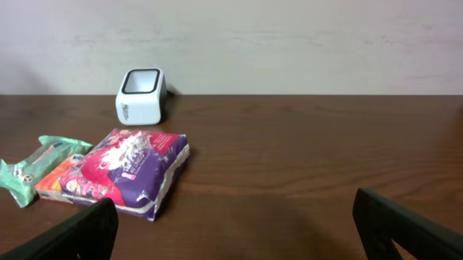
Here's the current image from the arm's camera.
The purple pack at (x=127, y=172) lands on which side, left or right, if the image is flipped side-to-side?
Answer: right
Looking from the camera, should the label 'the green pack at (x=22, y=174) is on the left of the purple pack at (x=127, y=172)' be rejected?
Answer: no
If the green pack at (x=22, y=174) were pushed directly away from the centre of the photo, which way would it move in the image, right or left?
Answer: left
